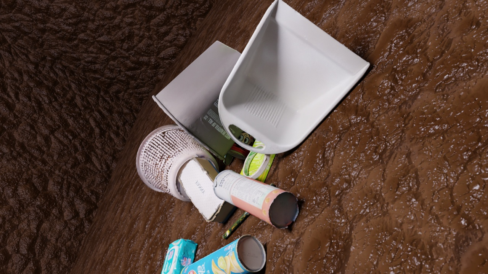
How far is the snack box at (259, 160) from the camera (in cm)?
83.9
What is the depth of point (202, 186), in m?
0.846
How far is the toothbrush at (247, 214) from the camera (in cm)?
77.7
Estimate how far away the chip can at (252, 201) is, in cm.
71.0
